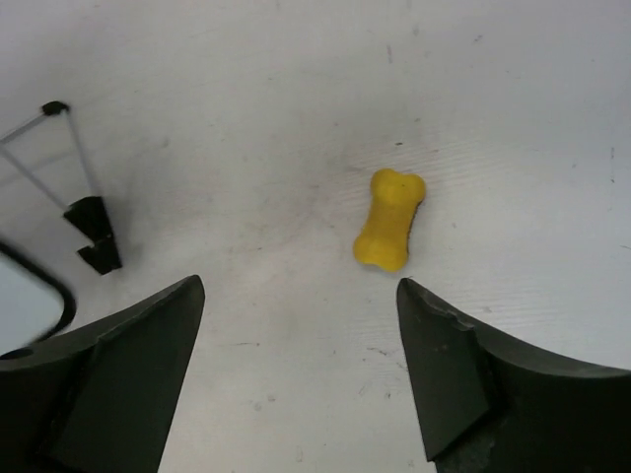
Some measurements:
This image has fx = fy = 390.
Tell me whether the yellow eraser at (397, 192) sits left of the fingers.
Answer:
No.
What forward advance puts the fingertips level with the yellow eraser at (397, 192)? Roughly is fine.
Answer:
12 centimeters.
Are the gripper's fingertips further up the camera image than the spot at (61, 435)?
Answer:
Yes.
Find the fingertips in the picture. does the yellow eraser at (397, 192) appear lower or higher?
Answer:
Higher.
